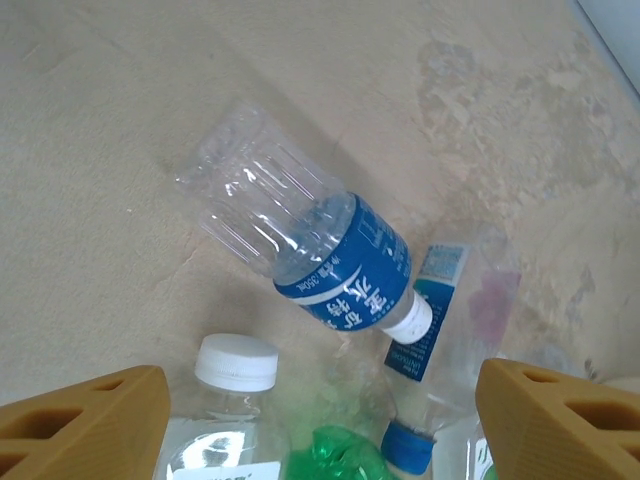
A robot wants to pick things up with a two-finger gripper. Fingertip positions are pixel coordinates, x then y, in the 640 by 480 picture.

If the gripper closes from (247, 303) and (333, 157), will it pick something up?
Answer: Yes

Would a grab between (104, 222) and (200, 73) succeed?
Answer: No

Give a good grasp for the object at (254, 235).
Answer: [[245, 294], [338, 167]]

